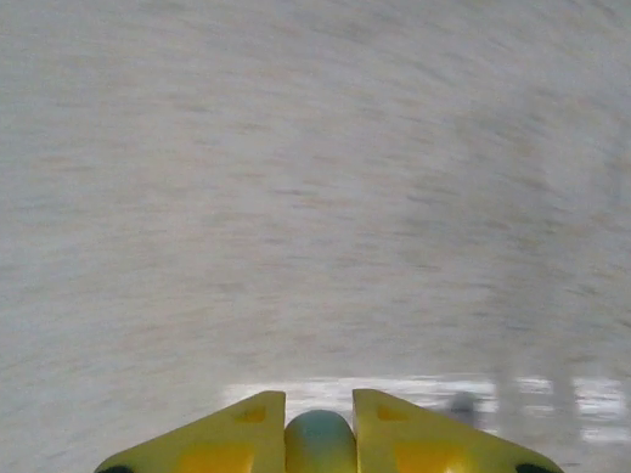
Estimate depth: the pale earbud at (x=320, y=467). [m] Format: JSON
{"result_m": 0.081}
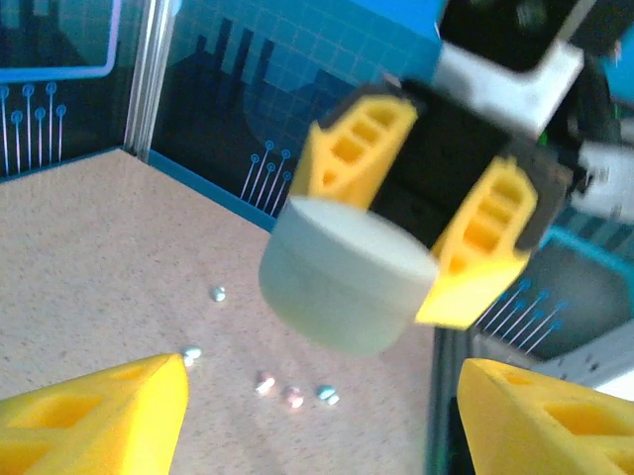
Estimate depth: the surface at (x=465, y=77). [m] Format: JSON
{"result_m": 0.166}
